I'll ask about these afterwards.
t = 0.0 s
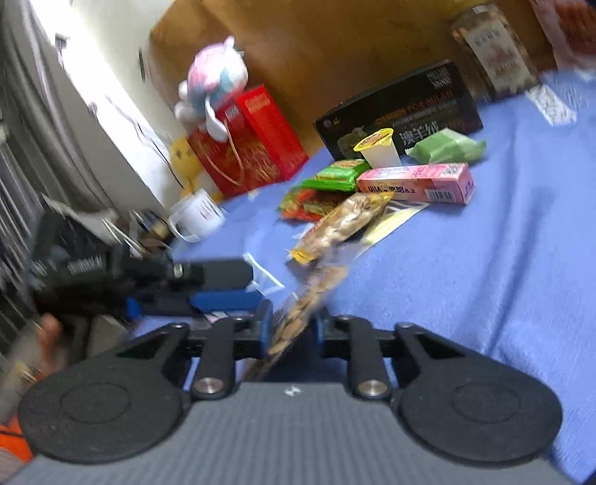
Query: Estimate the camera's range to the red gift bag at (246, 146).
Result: It's 0.533m away.
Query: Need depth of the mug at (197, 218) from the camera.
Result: Depth: 0.548m.
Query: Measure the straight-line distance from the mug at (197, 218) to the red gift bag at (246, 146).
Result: I get 0.178m.
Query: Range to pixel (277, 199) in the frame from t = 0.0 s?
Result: Around 0.439m.
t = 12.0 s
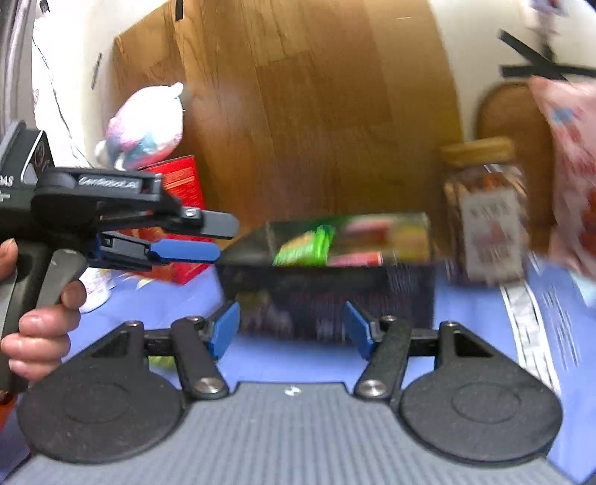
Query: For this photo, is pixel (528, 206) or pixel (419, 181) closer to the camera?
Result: The nearer one is pixel (528, 206).
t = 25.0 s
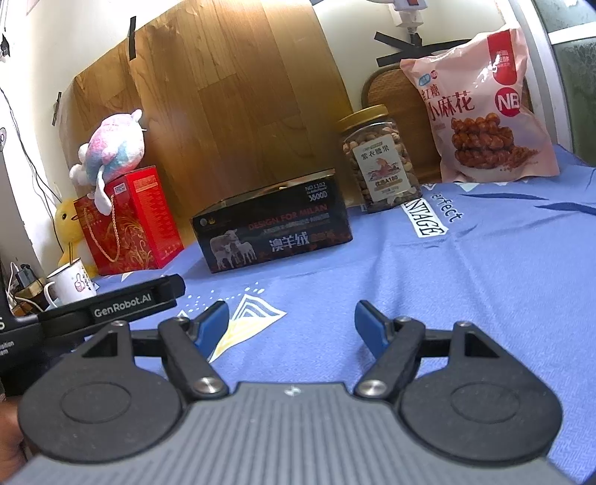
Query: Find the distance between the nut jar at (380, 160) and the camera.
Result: Around 0.382m.
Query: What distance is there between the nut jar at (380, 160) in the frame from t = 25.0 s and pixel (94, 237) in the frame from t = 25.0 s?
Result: Just about 0.586m.
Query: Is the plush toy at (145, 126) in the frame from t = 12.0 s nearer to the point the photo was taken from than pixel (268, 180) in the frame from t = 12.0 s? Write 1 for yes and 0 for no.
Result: 1
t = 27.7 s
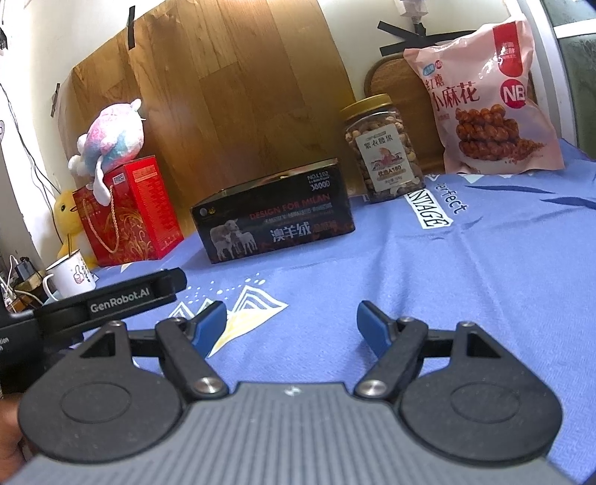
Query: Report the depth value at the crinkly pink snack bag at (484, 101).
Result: 0.280m, roughly.
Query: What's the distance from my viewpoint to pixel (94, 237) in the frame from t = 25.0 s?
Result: The camera is 0.500m from pixel (94, 237) in the frame from t = 25.0 s.
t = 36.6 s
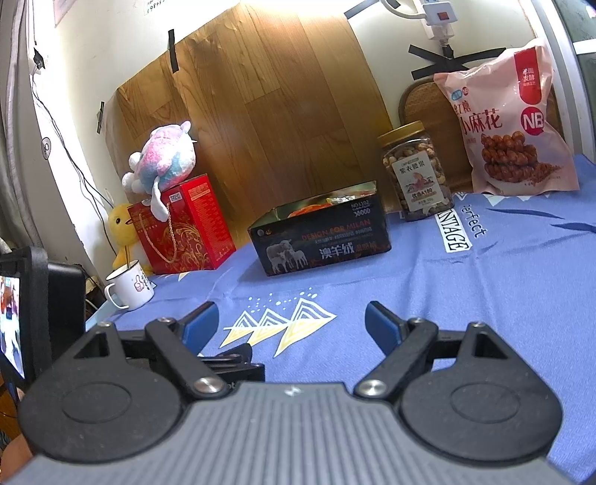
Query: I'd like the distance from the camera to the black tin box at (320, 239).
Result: I'd say 0.394m.
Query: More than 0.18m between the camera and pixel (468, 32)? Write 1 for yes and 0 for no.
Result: 1
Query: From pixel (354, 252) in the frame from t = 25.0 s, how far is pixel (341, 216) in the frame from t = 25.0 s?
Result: Looks like 0.053m.
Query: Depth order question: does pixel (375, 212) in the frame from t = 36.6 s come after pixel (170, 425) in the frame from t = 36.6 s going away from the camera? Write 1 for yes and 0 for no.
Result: 1
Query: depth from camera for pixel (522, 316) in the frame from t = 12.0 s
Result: It's 0.182m away.
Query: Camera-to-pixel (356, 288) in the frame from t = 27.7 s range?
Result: About 0.212m.
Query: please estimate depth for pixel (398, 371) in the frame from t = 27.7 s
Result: Around 0.061m.
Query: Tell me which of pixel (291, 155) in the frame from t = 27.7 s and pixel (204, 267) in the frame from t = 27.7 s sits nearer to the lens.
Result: Closer: pixel (204, 267) in the frame from t = 27.7 s
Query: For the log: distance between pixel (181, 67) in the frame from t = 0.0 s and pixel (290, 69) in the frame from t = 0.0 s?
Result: roughly 0.324m
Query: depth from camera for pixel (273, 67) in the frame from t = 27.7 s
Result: Somewhere near 0.424m.
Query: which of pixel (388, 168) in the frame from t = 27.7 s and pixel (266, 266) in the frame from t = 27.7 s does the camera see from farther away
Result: Pixel (388, 168) in the frame from t = 27.7 s sits farther back.
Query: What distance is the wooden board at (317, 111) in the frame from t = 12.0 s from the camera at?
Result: The depth is 0.355m.
